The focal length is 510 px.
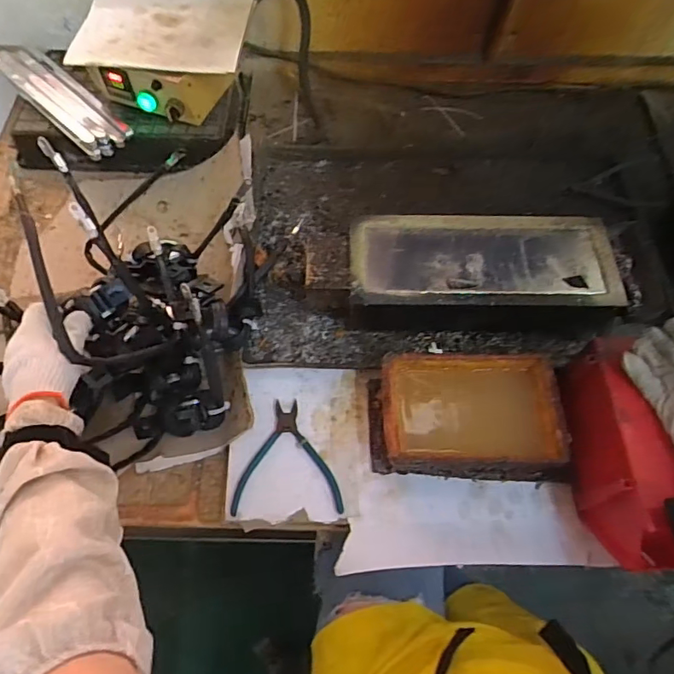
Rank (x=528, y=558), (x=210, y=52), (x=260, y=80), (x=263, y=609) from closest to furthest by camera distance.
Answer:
(x=528, y=558)
(x=210, y=52)
(x=260, y=80)
(x=263, y=609)

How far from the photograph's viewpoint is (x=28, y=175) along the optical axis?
0.857m

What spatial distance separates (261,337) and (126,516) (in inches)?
10.87

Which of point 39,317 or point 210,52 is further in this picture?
point 210,52

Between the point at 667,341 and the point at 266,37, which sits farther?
the point at 266,37

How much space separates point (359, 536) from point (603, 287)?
16.88 inches

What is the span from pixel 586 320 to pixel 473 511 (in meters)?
0.292

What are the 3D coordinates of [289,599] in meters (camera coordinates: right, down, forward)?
(-0.114, 0.632, 1.219)

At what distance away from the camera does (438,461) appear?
565 mm

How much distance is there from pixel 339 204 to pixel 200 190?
0.739 feet

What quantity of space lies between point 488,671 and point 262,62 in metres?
1.018

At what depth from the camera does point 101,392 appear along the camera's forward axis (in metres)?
0.644

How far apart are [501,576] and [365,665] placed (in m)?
1.035

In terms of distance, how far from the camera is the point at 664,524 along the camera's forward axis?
0.463 m

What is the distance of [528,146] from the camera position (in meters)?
0.889

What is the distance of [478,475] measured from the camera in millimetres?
611

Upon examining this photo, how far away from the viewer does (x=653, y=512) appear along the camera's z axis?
0.471 m

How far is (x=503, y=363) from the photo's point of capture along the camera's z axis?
61.9cm

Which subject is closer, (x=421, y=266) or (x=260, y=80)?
(x=421, y=266)

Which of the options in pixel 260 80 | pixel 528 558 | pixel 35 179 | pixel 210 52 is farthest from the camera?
pixel 260 80

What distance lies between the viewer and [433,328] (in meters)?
0.704

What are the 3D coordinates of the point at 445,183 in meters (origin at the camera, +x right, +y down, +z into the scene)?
(0.183, -0.259, 0.851)

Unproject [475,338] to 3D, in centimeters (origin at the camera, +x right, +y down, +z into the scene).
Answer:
(19.1, 0.2, 69.8)
